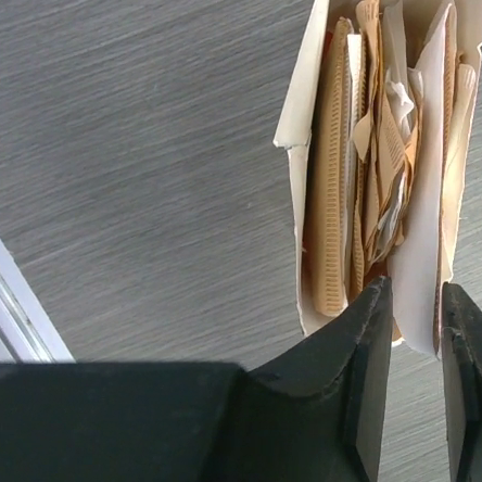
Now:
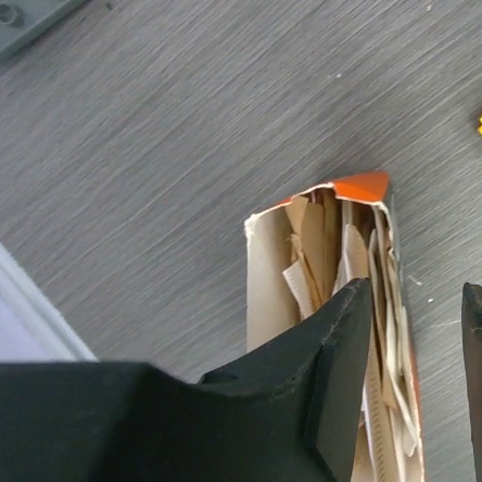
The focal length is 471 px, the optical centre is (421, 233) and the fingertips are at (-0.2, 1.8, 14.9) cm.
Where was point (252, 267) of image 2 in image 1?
[312, 23]
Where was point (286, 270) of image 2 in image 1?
[349, 36]
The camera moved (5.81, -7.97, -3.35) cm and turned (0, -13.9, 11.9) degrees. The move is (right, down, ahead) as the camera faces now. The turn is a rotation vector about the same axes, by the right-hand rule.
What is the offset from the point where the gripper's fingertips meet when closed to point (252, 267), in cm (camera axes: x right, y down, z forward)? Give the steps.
Match in image 1: (312, 23)
Lens distortion: small
Corrected for the turn = (312, 23) rotated by (0, 13.9, -11.9) degrees = (388, 45)
Disparity in y = 45 - 267 = -222 px
Pixels from centre = 45 - 233 = -188 px
Depth = (focal length × move down - pixels from centre × move ahead) / disparity = (471 × (-7.97) - (-188) × (-3.35)) / (-222) = (-3753.87 - 629.8) / (-222) = -4383.67 / (-222) = 19.7 cm
Right of the camera = (x - centre x) × depth / focal length = (252 - 421) × 19.7 / 471 = -7.1 cm
Down from the camera = (y - centre y) × depth / focal length = (267 - 233) × 19.7 / 471 = 1.4 cm
Offset = (right, down, depth) - fingertips = (-7.1, 1.4, 19.7) - (-0.2, 1.8, 14.9) = (-6.9, -0.4, 4.8) cm
Between the fingers? no
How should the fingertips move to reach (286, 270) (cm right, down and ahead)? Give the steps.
Match in image 1: (349, 36)
Lens distortion: small
Corrected for the turn = (349, 36) rotated by (0, 13.9, -11.9) degrees = (425, 46)
Disparity in y = 46 - 270 = -224 px
Pixels from centre = 46 - 233 = -187 px
Depth = (focal length × move down - pixels from centre × move ahead) / disparity = (471 × (-7.97) - (-187) × (-3.35)) / (-224) = (-3753.87 - 626.45) / (-224) = -4380.32 / (-224) = 19.6 cm
Right of the camera = (x - centre x) × depth / focal length = (286 - 421) × 19.6 / 471 = -5.6 cm
Down from the camera = (y - centre y) × depth / focal length = (270 - 233) × 19.6 / 471 = 1.5 cm
Offset = (right, down, depth) - fingertips = (-5.6, 1.5, 19.6) - (-0.2, 1.8, 14.9) = (-5.4, -0.3, 4.7) cm
Between the fingers? no
